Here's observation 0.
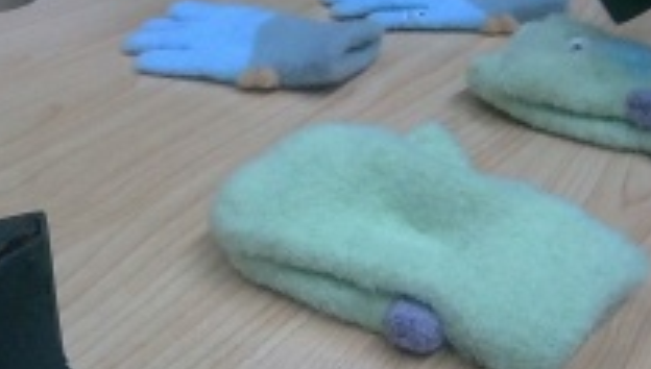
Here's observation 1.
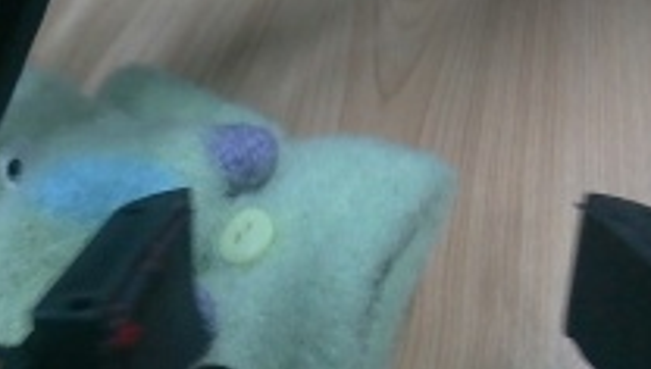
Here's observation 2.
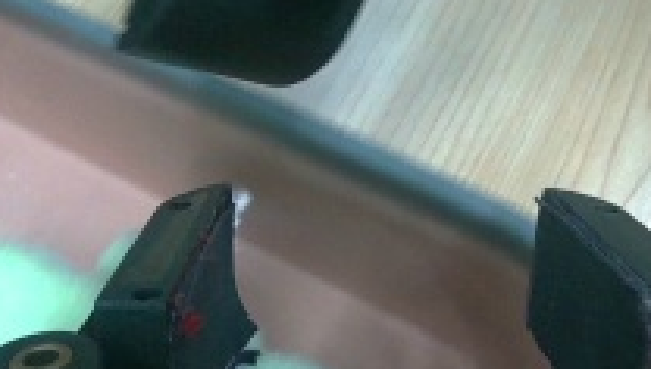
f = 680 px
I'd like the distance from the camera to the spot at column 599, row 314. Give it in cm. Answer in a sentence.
The camera is 8.3 cm from the spot at column 599, row 314.
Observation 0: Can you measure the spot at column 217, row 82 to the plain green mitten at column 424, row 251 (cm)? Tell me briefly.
17.2 cm
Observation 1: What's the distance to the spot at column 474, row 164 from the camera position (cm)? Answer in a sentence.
Its depth is about 17.4 cm.
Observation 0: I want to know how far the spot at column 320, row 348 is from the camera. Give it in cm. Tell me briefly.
17.6 cm.
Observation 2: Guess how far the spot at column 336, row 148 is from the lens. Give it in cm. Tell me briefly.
Somewhere near 13.3 cm.
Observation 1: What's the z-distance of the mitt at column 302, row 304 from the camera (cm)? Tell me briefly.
About 11.8 cm from the camera.
